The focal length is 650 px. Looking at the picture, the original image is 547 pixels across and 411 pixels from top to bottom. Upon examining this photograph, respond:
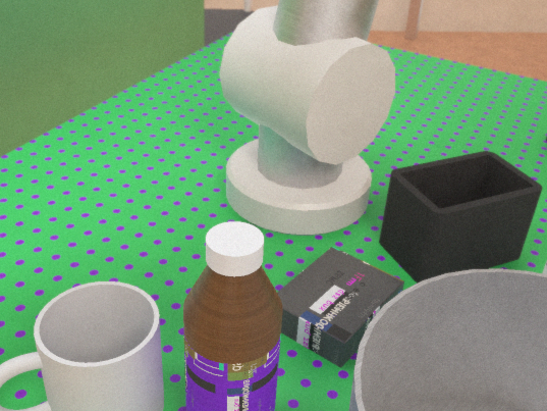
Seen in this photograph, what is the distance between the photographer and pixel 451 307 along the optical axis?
0.40 m

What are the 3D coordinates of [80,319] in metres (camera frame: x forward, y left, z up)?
(0.427, 0.126, -0.075)

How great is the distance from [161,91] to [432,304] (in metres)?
0.57

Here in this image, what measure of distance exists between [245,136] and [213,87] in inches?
5.72

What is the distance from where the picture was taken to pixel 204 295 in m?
0.34

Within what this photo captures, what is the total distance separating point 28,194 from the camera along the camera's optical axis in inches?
25.08

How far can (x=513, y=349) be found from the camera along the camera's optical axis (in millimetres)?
419

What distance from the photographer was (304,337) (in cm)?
48.1

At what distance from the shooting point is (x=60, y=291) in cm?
52.4

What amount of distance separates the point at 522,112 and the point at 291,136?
1.463 ft

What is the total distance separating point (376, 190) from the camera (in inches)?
26.66

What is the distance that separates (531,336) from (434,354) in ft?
0.20

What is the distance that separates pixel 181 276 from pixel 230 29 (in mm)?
1727

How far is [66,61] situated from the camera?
90.6 cm

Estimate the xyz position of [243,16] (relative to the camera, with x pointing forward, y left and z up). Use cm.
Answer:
(226.2, 10.3, 65.9)

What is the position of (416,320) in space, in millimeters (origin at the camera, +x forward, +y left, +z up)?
(389, -86, -69)

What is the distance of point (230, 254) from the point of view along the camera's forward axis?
0.32 metres
